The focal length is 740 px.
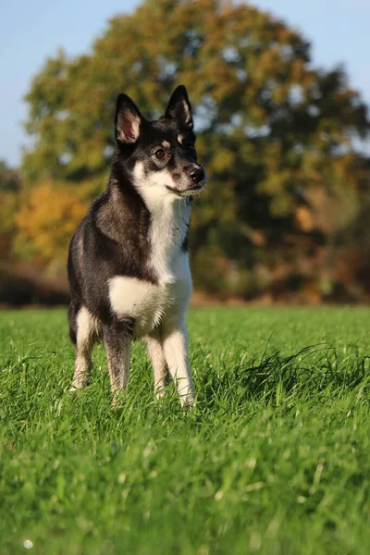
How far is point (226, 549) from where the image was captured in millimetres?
2812

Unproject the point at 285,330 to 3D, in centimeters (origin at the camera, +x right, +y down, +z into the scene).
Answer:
(144, 76, 1062)

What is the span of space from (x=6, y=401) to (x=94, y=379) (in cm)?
85

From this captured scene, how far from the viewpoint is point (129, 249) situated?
5.36 metres

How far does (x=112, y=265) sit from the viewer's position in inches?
210

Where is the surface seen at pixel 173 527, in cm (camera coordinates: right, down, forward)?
(-5, 103, 304)

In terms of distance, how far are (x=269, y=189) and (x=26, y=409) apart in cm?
2564

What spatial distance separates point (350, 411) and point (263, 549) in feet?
6.80

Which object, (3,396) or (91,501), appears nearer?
(91,501)

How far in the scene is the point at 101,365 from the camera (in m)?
6.28

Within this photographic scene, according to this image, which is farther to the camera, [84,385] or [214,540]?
[84,385]

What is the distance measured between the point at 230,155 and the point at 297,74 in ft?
16.5

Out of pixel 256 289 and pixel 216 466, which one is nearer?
pixel 216 466

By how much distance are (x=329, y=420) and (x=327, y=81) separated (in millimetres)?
30017

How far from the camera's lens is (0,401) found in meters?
5.06

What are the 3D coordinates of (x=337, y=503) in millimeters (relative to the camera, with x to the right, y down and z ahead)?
(690, 1026, 3352)

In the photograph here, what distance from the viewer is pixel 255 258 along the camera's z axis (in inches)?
1243

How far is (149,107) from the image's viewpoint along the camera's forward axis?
2972 centimetres

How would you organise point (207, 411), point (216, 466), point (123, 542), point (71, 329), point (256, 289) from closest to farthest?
1. point (123, 542)
2. point (216, 466)
3. point (207, 411)
4. point (71, 329)
5. point (256, 289)

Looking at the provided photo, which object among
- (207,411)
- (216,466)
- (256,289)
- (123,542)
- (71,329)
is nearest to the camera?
(123,542)

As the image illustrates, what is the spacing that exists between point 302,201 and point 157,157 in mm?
27034

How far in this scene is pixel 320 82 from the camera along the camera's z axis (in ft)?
106

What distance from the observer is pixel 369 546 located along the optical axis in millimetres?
2840
